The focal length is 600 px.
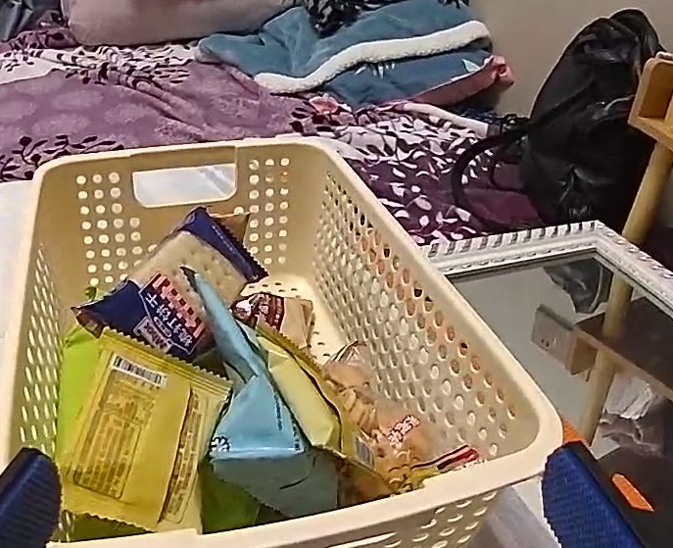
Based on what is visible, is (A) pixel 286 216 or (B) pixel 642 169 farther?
(B) pixel 642 169

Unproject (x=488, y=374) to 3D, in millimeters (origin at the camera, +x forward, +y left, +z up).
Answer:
(242, -63, -41)

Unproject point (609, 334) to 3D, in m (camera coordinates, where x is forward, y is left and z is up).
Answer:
(0.462, -0.227, -0.050)

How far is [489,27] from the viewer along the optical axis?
3.783 feet

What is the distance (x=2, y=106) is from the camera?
0.955 metres

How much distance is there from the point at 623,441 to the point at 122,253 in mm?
361

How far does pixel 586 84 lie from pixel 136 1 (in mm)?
983

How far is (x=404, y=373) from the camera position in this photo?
30.7 centimetres

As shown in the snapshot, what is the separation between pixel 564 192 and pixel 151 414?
2.187 ft

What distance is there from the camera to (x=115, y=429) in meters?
0.191

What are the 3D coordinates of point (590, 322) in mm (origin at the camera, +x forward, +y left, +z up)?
(476, -214, -40)

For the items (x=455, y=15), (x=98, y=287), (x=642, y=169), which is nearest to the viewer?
(x=98, y=287)

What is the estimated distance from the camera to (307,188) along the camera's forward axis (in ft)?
1.355

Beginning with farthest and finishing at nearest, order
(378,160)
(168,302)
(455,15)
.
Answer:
(455,15)
(378,160)
(168,302)

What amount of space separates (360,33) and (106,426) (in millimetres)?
1079

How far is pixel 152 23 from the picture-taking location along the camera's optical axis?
124.0 cm

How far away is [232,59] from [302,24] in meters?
0.181

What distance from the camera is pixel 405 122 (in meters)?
1.049

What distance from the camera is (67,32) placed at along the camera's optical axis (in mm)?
1255

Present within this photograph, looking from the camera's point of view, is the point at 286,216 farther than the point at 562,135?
No

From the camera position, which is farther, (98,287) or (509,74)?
(509,74)

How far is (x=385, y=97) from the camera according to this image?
109.2 cm

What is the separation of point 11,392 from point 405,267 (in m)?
0.192
